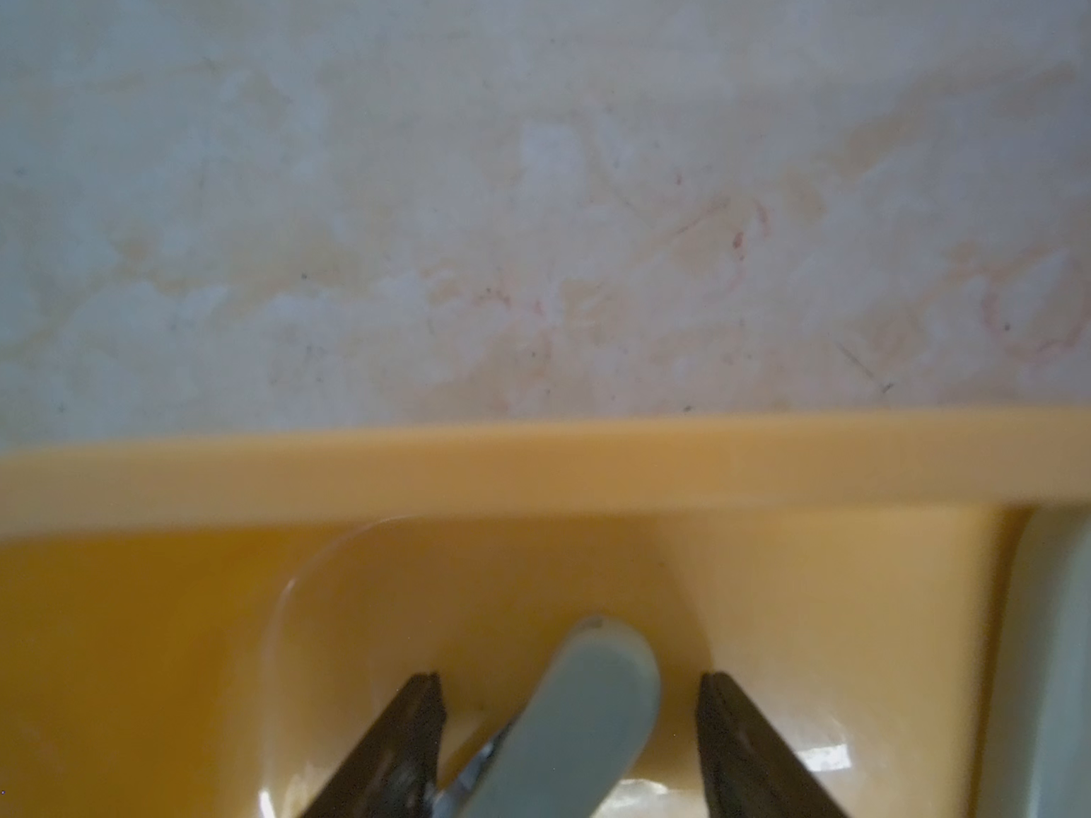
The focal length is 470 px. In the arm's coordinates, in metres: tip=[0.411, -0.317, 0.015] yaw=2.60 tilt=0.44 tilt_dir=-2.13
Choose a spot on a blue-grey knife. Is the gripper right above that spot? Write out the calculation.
Blue-grey knife: pixel (585, 734)
Going straight down, the gripper lands at: (547, 675)
Gap right in the image ≈ 0.006 m
Gap up in the image ≈ -0.002 m
Image right, in the arm's axes = (cos(yaw), sin(yaw)) = (cos(2.60), sin(2.60)) = (-0.857, 0.516)
Image up, in the arm's axes = (-sin(yaw), cos(yaw)) = (-0.516, -0.857)
Move = gap right × image right + gap up × image up = 0.006 × (-0.857, 0.516) + (-0.002) × (-0.516, -0.857) = (-0.004, 0.005) m
Goal = tip + move = (0.411, -0.317) + (-0.004, 0.005) = (0.407, -0.312) m
Length of the move = √((-0.004)² + 0.005²) = 0.006 m
Lined up (within 0.02 m)? 0.006 < 0.02, so yes
